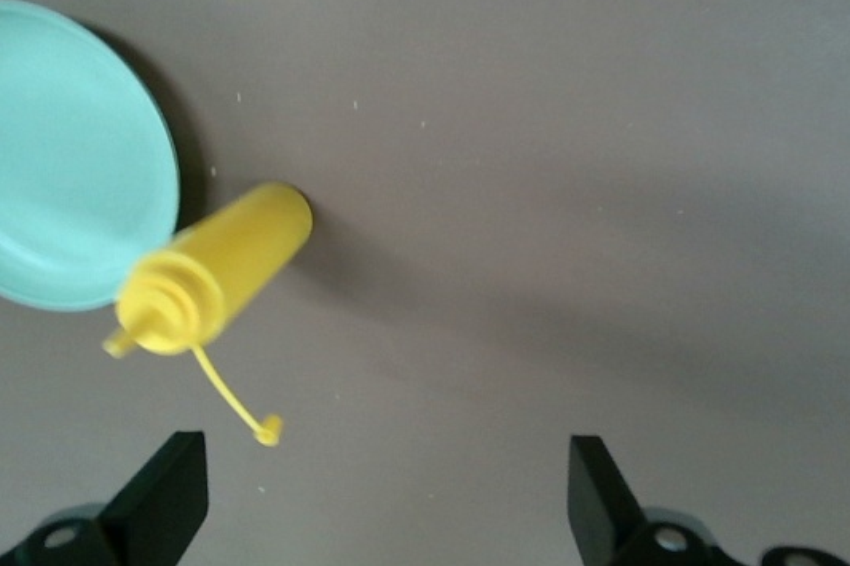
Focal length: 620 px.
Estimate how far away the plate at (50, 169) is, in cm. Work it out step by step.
Real span ≈ 19.6 cm
Opposite edges: (49, 10), (49, 308)
Span in the image = 308 − 10 = 298 px
Depth = focal length × real span ÷ span in the image = 620 × 19.6 ÷ 298 = 40.8 cm
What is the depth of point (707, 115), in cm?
35.5
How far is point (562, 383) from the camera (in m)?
0.42
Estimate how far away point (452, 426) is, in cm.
44.0
